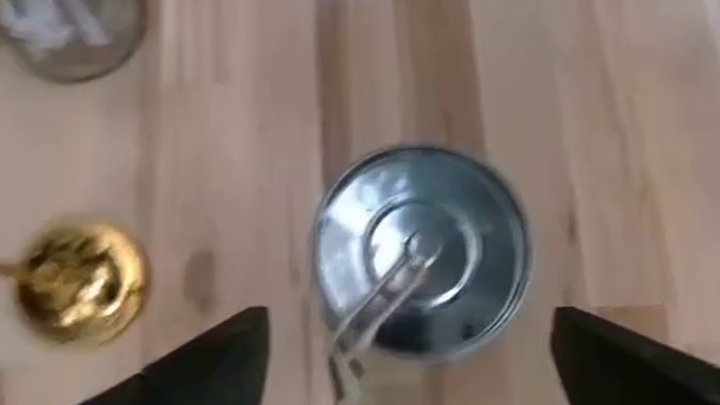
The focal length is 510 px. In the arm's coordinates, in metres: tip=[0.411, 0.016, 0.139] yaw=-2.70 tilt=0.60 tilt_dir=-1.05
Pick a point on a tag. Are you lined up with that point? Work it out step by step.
Tag: at (371, 309)
Where the gripper would land if lowered straight down: (415, 339)
Error right in the image ≈ -0.014 m
Error up in the image ≈ 0.010 m
Image right, in the arm's axes = (cos(yaw), sin(yaw)) = (cos(-2.70), sin(-2.70)) = (-0.904, -0.427)
Image up, in the arm's axes = (-sin(yaw), cos(yaw)) = (0.427, -0.904)
Move = error right * image right + error up * image up = -0.014 * (-0.904, -0.427) + 0.010 * (0.427, -0.904) = (0.017, -0.003) m
Goal = tip + move = (0.411, 0.016) + (0.017, -0.003) = (0.428, 0.013) m
Length of the move = sqrt(0.017^2 + (-0.003)^2) = 0.017 m
Lined up (within 0.02 m)? 0.017 < 0.02, so yes
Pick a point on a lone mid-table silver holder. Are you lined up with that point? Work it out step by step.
Lone mid-table silver holder: at (421, 254)
Where the gripper would land if lowered straight down: (415, 339)
Error right in the image ≈ 0.002 m
Error up in the image ≈ 0.029 m
Image right, in the arm's axes = (cos(yaw), sin(yaw)) = (cos(-2.70), sin(-2.70)) = (-0.904, -0.427)
Image up, in the arm's axes = (-sin(yaw), cos(yaw)) = (0.427, -0.904)
Move = error right * image right + error up * image up = 0.002 * (-0.904, -0.427) + 0.029 * (0.427, -0.904) = (0.011, -0.027) m
Goal = tip + move = (0.411, 0.016) + (0.011, -0.027) = (0.422, -0.011) m
Length of the move = sqrt(0.011^2 + (-0.027)^2) = 0.029 m
Lined up (within 0.02 m)? 0.029 >= 0.02, so no
